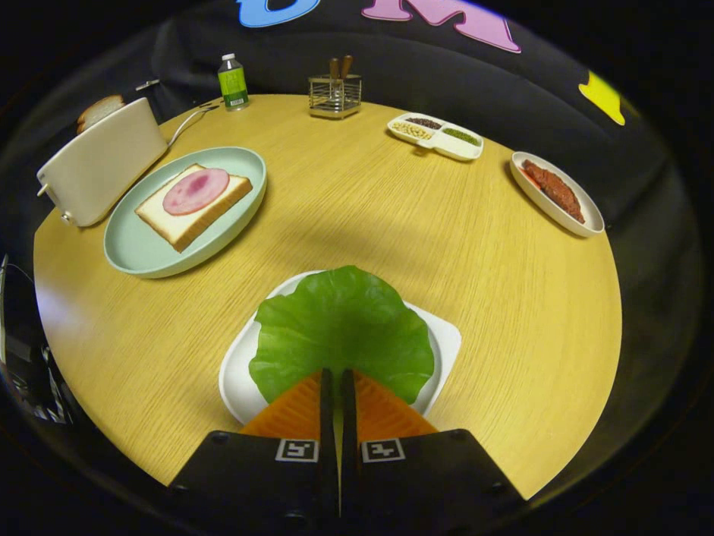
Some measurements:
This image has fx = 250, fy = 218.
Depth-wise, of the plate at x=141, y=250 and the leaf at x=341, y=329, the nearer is the leaf.
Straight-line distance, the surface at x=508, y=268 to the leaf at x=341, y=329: 18 cm.
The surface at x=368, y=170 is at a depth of 29 cm.
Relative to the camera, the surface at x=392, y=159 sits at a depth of 30 cm.
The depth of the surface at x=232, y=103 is 41 cm.
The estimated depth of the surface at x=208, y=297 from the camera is 18 cm.
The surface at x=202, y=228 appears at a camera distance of 20 cm.
